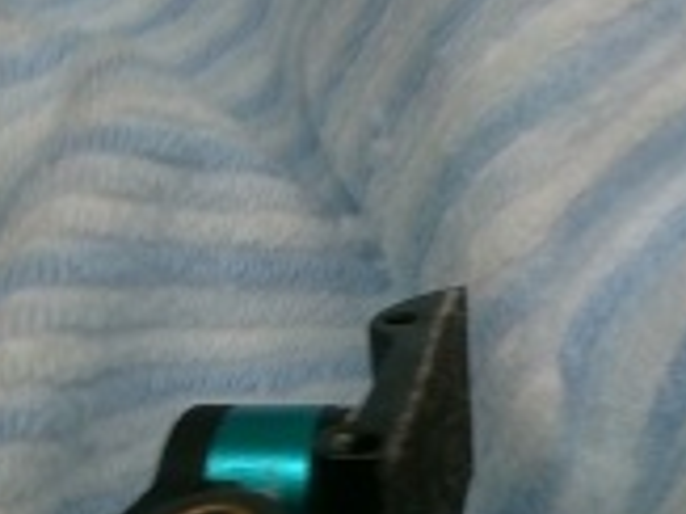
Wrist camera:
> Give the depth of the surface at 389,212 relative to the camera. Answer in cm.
about 16.0 cm
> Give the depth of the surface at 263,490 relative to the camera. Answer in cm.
about 7.7 cm
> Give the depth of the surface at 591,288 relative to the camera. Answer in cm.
about 13.8 cm
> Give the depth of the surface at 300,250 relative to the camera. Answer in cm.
about 16.7 cm
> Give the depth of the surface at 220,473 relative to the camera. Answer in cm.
about 7.9 cm
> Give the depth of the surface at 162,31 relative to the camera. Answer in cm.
about 21.2 cm
